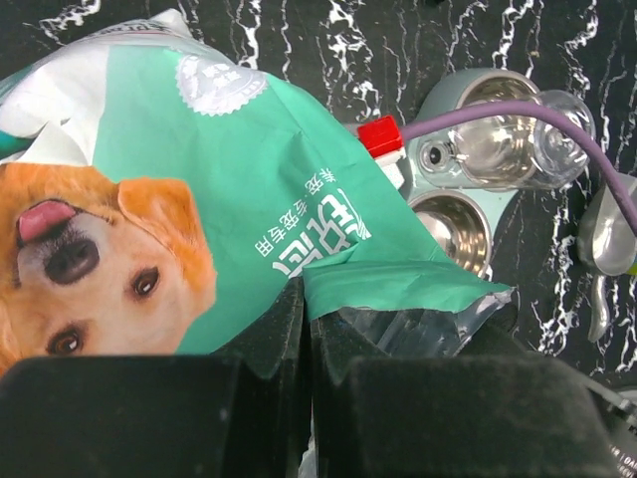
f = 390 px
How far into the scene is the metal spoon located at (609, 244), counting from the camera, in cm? I'd estimate 53.2 centimeters.
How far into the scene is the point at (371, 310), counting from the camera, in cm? I'd estimate 12.0 centimeters.
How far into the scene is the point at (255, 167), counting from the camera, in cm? I'd estimate 14.5 centimeters.
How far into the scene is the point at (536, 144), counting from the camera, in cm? I'd estimate 26.1 centimeters.
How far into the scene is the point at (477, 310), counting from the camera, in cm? I'd estimate 12.6 centimeters.
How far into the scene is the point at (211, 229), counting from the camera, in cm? I'd estimate 14.7 centimeters.
